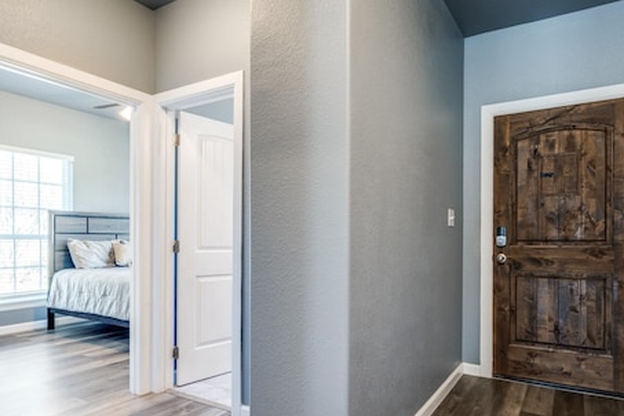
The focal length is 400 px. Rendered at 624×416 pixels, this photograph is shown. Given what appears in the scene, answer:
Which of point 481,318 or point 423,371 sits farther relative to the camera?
point 481,318

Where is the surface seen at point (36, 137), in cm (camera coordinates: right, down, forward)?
(-328, -82, 533)

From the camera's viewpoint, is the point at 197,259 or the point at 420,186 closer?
the point at 420,186

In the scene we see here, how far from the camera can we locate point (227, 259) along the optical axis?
3296 mm

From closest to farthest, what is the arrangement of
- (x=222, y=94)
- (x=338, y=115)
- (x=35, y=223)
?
(x=338, y=115)
(x=222, y=94)
(x=35, y=223)

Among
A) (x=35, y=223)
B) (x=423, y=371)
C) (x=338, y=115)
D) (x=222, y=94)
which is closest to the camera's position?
(x=338, y=115)

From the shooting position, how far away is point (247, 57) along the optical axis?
2591mm

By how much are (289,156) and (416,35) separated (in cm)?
113

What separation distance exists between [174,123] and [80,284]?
2.61 metres

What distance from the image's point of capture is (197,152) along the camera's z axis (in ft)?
10.3

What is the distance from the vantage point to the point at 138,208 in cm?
287

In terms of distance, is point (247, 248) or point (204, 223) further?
point (204, 223)

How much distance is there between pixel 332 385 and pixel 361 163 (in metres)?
0.90

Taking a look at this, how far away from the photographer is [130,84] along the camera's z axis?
2925 millimetres

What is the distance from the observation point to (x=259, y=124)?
1856 millimetres

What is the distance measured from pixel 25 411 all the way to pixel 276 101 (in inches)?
96.5

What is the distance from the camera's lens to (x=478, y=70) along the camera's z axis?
123 inches

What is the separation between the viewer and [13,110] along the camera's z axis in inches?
202

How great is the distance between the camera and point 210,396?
2732 mm

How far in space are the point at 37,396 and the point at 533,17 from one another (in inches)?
169

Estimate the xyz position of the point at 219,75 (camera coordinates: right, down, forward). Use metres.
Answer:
(-0.57, -0.83, 2.72)

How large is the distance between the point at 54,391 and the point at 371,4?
3.14 m

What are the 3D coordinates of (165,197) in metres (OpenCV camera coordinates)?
(-0.99, -0.06, 2.91)
